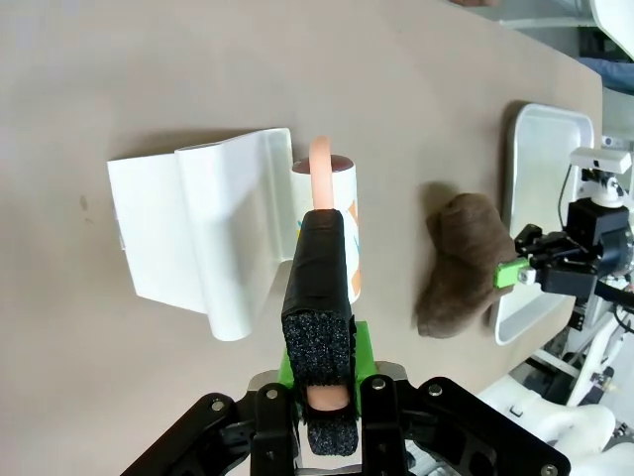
From where the picture was taken, point 497,391 is about 75.7 cm away.
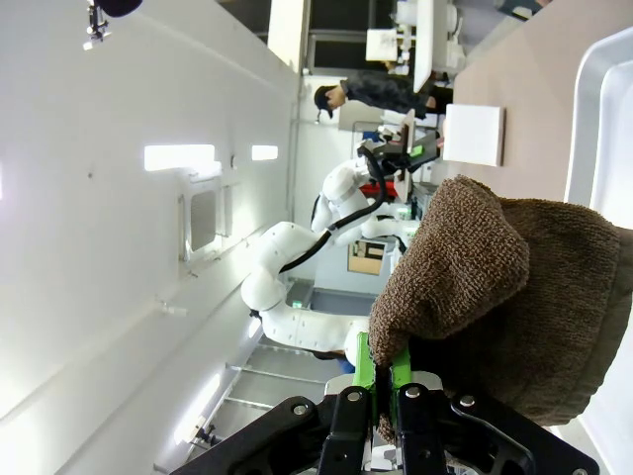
From where the picture was taken, the cloth at pixel 495,287 is about 10.0 cm away.
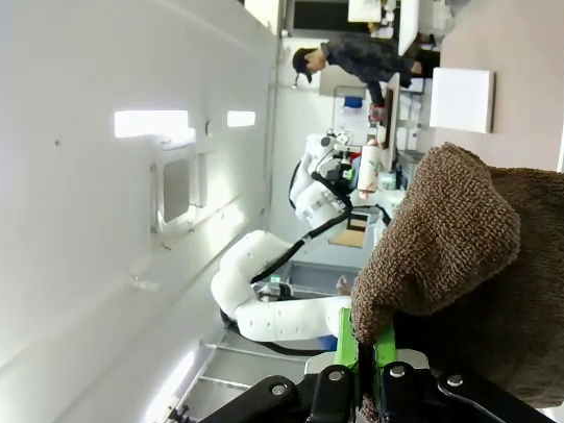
From where the picture was taken, the cloth at pixel 484,260 is about 9.9 cm away.
